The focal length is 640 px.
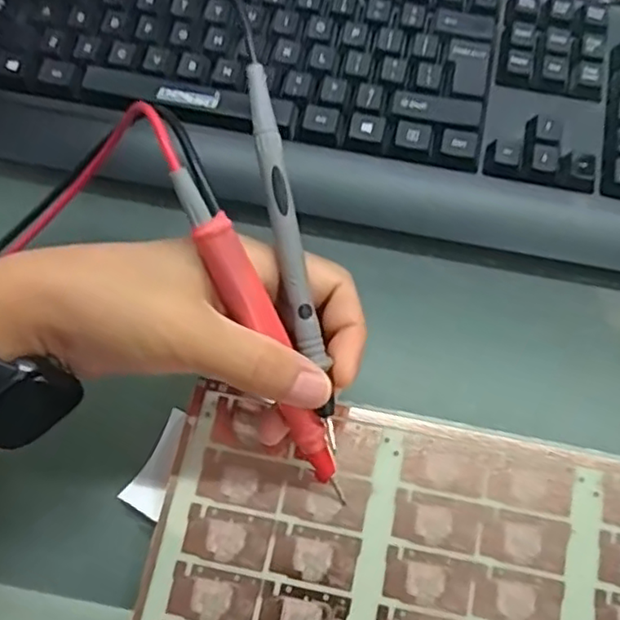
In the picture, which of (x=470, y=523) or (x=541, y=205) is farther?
(x=541, y=205)

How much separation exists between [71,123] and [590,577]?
1.096 feet

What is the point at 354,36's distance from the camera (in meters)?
0.373

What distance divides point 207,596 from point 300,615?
3.8 centimetres

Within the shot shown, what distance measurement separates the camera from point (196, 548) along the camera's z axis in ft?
0.830

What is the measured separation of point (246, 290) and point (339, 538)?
0.110m

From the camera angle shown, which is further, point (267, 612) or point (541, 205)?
point (541, 205)

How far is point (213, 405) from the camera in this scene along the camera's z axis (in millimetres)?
279

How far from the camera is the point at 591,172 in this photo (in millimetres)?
342

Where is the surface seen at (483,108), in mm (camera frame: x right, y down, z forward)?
(91, -103, 356)

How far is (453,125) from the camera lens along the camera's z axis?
13.72 inches

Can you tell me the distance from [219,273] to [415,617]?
15.6 centimetres

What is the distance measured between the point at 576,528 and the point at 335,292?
140 mm

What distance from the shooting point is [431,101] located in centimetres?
35.6

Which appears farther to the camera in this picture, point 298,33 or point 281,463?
point 298,33

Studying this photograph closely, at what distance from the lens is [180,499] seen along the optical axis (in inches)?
10.25

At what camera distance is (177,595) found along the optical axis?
245 mm

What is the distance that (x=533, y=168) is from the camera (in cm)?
34.2

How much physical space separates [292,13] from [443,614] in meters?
0.319

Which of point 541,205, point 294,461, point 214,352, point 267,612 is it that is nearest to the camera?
point 214,352

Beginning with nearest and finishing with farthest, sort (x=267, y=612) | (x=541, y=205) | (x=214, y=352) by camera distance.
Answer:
1. (x=214, y=352)
2. (x=267, y=612)
3. (x=541, y=205)

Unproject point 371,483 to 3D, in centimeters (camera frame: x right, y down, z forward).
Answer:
(2.6, 7.5, 26.8)

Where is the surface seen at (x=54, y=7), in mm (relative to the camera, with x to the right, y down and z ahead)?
(-141, -163, 378)
